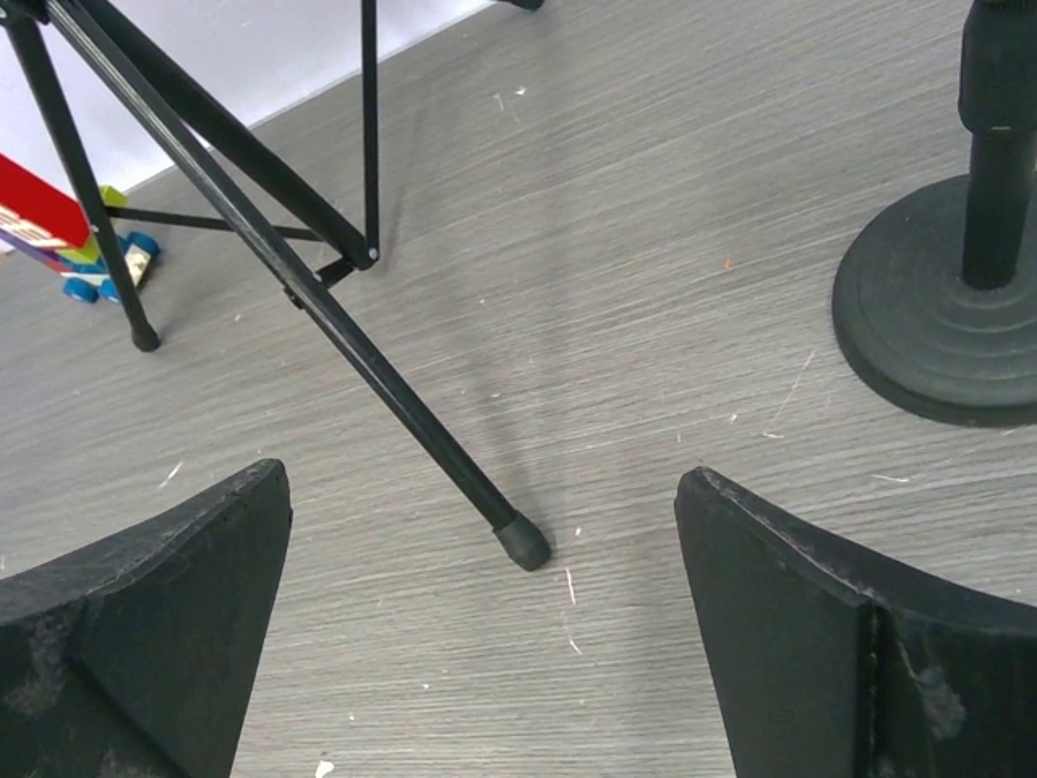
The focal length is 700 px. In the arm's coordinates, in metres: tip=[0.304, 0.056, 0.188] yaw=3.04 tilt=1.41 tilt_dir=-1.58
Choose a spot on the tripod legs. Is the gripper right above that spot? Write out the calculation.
Tripod legs: at (417, 425)
Where the gripper would land: (691, 628)
Error right in the image ~ -0.089 m
Error up in the image ~ 0.080 m
Image right, in the arm's axes = (cos(yaw), sin(yaw)) = (cos(3.04), sin(3.04)) = (-0.995, 0.101)
Image up, in the arm's axes = (-sin(yaw), cos(yaw)) = (-0.101, -0.995)
Move = error right * image right + error up * image up = -0.089 * (-0.995, 0.101) + 0.080 * (-0.101, -0.995) = (0.080, -0.089) m
Target = tip + move = (0.304, 0.056) + (0.080, -0.089) = (0.384, -0.033) m
Length of the move = sqrt(0.080**2 + (-0.089)**2) = 0.120 m
Lined up (within 0.02 m)? 0.120 >= 0.02, so no
